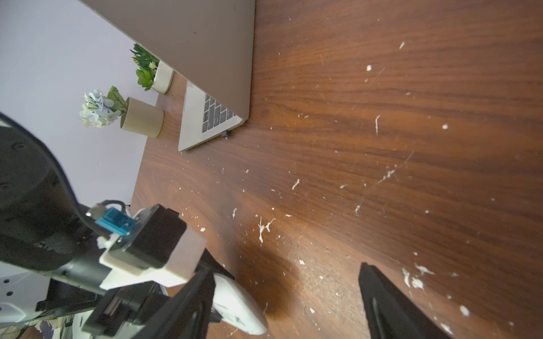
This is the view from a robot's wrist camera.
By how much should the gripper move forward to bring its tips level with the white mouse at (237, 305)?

3.9 cm.

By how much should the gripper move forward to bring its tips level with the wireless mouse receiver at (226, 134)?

22.3 cm.

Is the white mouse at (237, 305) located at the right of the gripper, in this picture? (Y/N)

N.

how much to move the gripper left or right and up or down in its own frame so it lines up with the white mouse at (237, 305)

3.9 cm to the left; 8.8 cm down.

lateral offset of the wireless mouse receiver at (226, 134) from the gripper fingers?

8.5 cm to the left.

